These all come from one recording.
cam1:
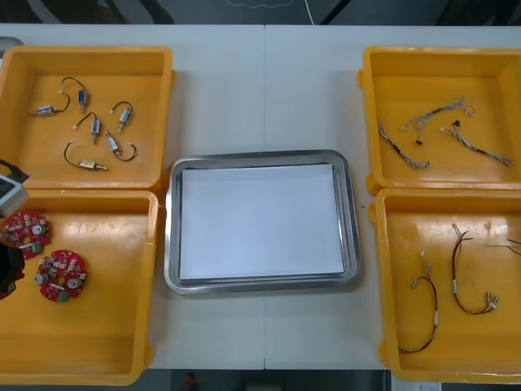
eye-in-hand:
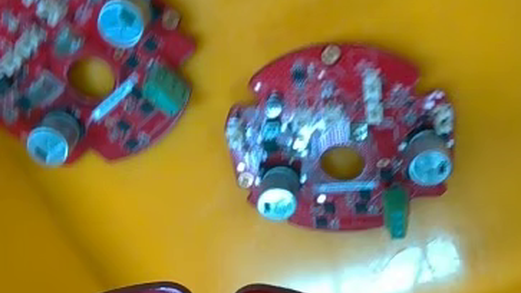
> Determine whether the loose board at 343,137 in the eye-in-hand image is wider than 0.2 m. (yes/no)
no
